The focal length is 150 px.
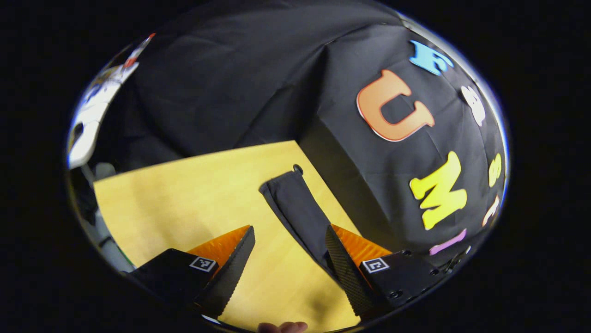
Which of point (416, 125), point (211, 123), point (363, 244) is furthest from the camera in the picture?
point (211, 123)

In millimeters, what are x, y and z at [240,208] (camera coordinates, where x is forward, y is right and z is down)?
(337, -134, 111)

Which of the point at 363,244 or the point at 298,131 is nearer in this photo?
the point at 363,244

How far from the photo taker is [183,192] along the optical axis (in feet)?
0.84

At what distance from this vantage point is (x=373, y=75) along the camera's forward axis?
427 mm

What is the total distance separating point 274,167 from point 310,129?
0.27 meters

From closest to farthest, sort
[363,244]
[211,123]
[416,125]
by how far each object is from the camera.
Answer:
1. [363,244]
2. [416,125]
3. [211,123]

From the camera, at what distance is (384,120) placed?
47.4cm

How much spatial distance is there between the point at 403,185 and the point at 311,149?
452mm

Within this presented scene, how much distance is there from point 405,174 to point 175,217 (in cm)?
74.5

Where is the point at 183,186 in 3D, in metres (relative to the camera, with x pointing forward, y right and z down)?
(0.262, -0.249, 0.045)

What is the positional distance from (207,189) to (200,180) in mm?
31

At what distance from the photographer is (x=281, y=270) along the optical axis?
285mm

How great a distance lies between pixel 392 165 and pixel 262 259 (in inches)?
22.72

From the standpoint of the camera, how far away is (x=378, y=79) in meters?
0.43

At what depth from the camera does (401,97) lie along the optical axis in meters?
0.41

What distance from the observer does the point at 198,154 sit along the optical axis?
70.0 centimetres

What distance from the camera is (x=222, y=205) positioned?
12.10 inches

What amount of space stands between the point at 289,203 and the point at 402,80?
693 mm

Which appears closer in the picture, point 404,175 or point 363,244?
point 363,244

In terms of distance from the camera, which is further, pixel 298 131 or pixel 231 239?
pixel 298 131

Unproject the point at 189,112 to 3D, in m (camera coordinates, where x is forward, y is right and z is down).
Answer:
(0.481, -0.461, -0.281)

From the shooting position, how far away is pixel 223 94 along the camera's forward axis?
0.49 m
